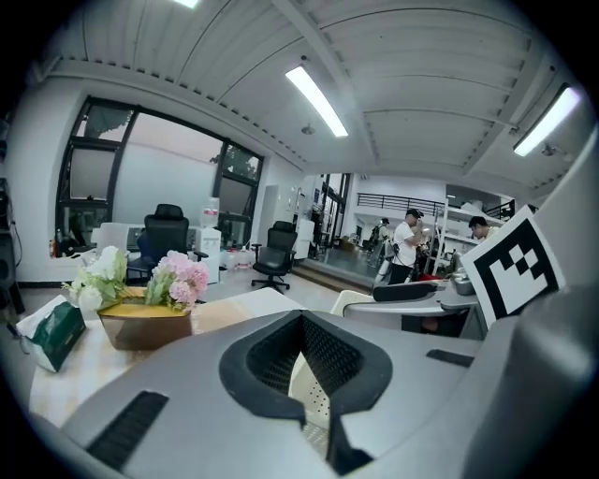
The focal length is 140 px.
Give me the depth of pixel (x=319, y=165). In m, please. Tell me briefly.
Depth: 3.4 m.

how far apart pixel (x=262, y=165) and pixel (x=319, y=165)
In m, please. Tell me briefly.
approx 1.5 m

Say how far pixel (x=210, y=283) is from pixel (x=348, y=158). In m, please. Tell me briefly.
Close to 3.8 m.

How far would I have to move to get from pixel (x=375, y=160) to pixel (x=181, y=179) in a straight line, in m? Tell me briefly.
~3.7 m

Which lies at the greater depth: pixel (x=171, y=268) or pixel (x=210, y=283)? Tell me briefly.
My answer is pixel (x=210, y=283).

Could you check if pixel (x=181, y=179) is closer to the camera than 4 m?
yes

